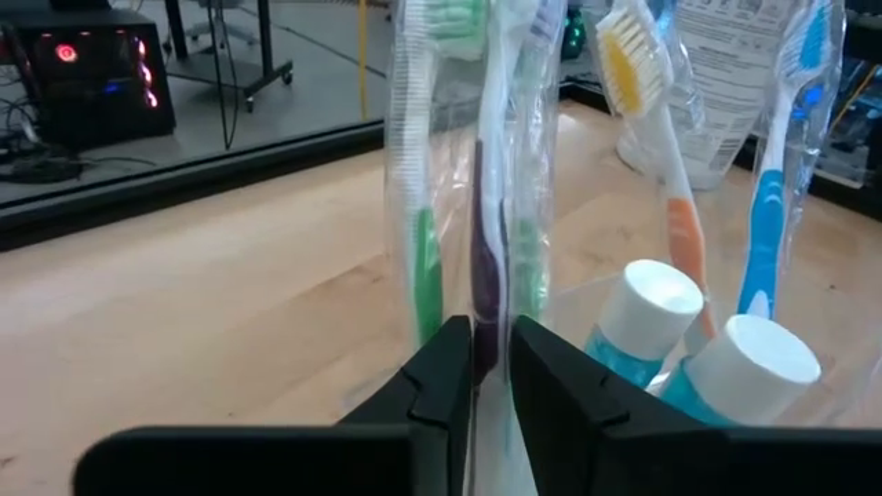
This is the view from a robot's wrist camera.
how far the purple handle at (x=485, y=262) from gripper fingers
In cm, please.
2.0 cm.
